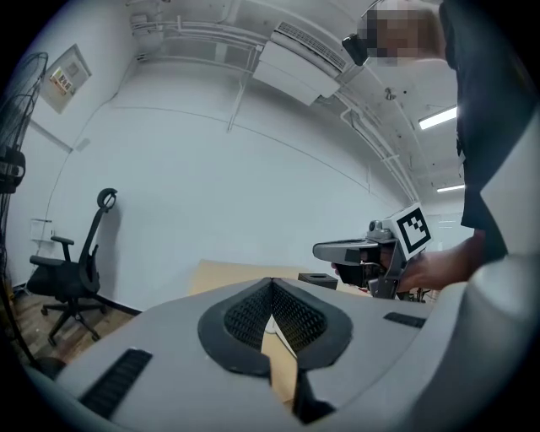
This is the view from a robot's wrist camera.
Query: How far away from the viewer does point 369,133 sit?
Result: 1.508 metres
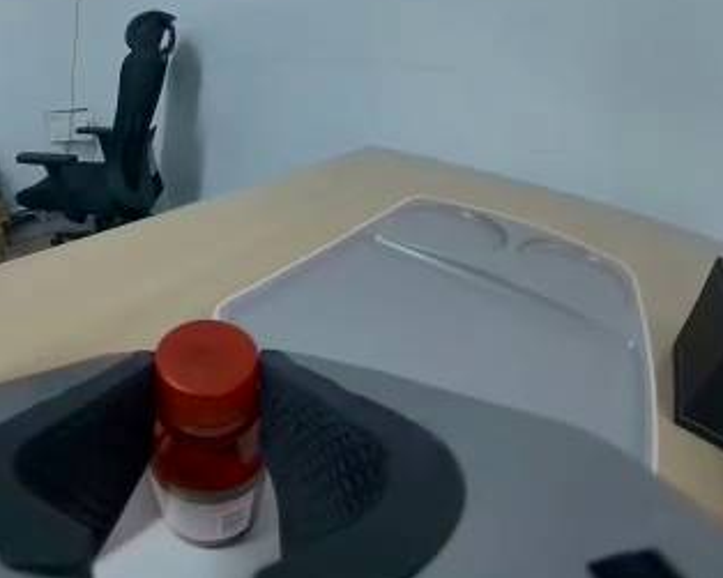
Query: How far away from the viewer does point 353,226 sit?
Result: 0.469 metres
